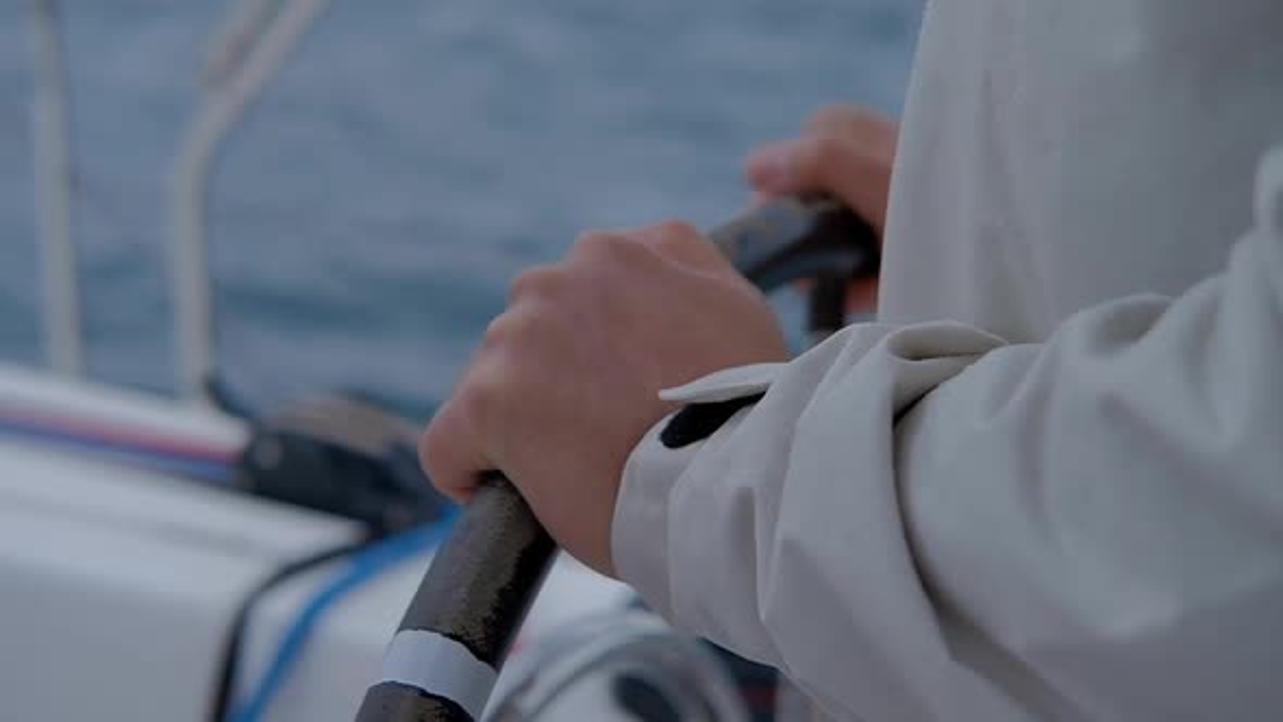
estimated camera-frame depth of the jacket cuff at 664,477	103.7 cm
